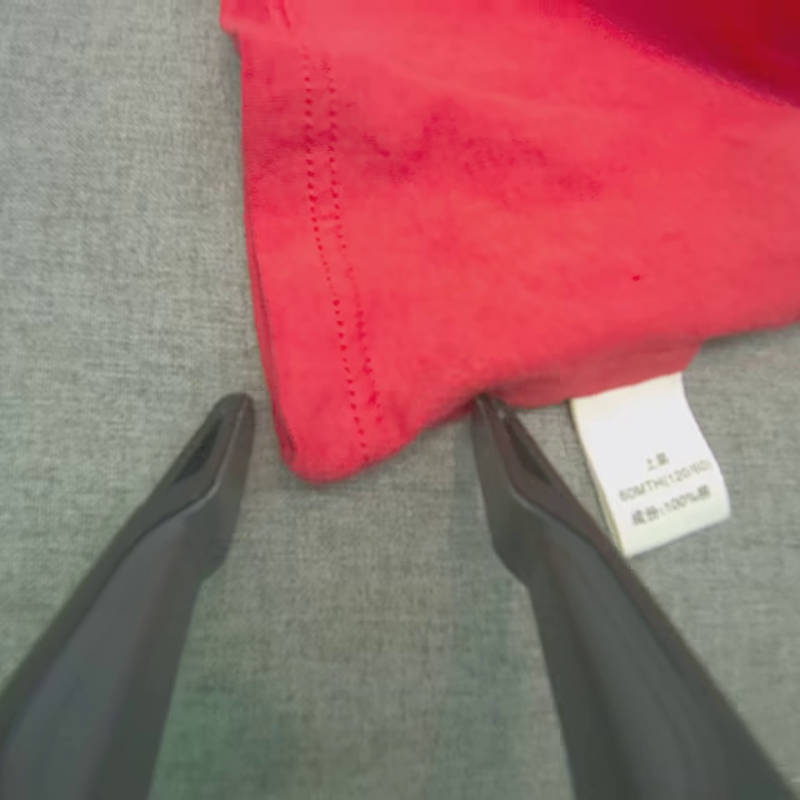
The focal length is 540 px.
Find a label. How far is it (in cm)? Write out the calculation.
Position in the image: (651, 467)
Opposite edges: (628, 387), (675, 538)
Span in the image = √((675 − 628)² + (538 − 387)²) = 158 px
Real span ≈ 3.1 cm
Distance from the camera = focal length × real span ÷ span in the image = 540 × 3.1 ÷ 158 = 10.6 cm
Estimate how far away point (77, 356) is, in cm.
9.8
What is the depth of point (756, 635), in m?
0.10
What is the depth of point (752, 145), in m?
0.13
